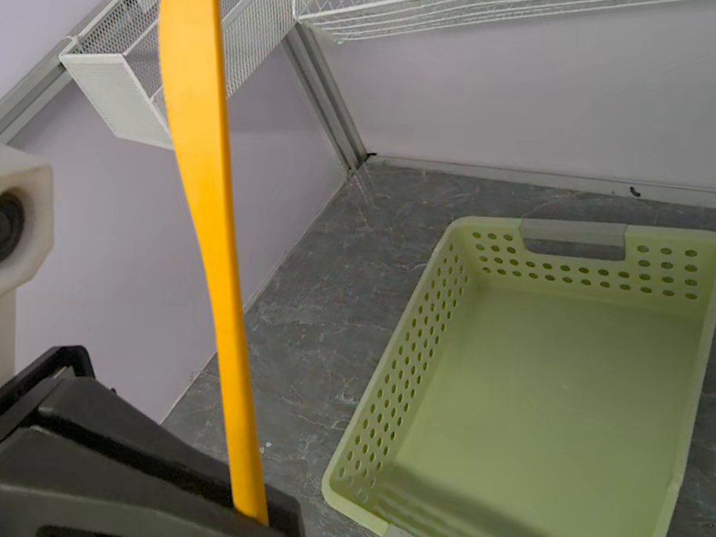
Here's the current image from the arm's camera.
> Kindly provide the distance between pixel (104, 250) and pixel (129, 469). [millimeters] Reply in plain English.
About 532 millimeters, straight-line.
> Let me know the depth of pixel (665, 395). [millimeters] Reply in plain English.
Maybe 487 millimeters.
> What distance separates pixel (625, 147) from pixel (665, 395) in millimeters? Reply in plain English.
My estimate is 256 millimeters.
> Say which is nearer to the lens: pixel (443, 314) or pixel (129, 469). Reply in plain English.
That would be pixel (129, 469).
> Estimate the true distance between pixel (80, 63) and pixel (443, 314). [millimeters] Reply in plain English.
About 431 millimeters.
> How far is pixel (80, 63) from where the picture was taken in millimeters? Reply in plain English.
Approximately 473 millimeters.
